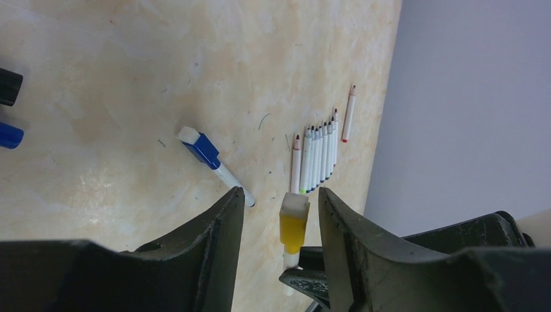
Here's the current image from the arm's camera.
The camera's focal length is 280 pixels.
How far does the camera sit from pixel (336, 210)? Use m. 0.104 m
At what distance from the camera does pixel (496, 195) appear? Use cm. 57.0 cm
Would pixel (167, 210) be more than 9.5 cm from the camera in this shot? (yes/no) yes
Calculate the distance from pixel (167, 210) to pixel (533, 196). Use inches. 26.2 in
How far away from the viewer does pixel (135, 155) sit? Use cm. 16.3 cm
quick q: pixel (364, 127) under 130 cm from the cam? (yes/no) yes
